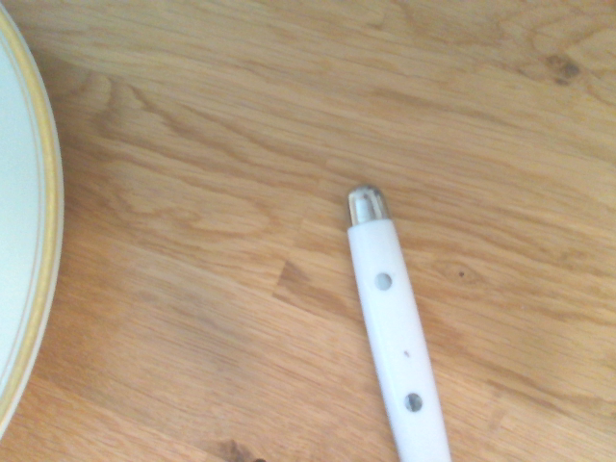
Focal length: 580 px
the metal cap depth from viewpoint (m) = 0.189
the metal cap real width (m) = 0.012
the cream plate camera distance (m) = 0.181
